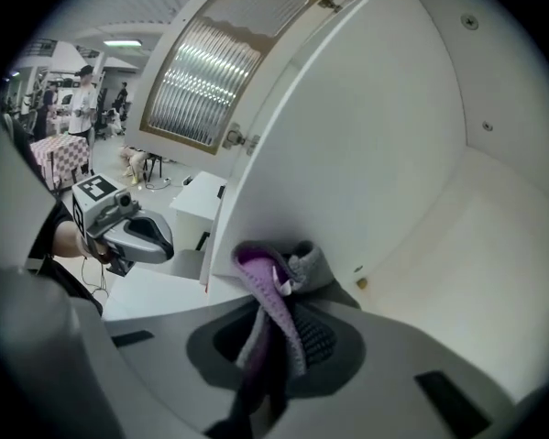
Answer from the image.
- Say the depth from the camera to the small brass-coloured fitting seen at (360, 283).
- 203 millimeters.
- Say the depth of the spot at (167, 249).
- 154 millimeters.
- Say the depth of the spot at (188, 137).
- 267 millimeters.
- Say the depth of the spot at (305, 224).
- 95 millimeters.
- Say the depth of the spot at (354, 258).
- 149 millimeters.
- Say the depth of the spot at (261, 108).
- 261 millimeters.
